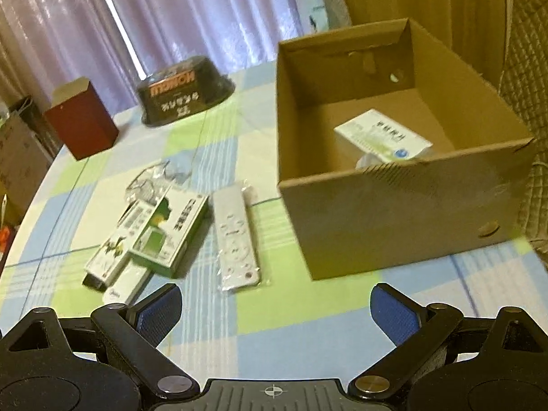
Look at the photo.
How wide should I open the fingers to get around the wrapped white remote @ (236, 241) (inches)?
1.6 in
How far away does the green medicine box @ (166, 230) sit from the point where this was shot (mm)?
380 mm
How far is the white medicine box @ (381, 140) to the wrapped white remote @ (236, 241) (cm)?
21.6 cm
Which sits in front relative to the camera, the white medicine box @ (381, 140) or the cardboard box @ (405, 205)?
the cardboard box
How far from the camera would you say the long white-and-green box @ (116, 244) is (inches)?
15.5 in
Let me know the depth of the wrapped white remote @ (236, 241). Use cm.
37.0 cm
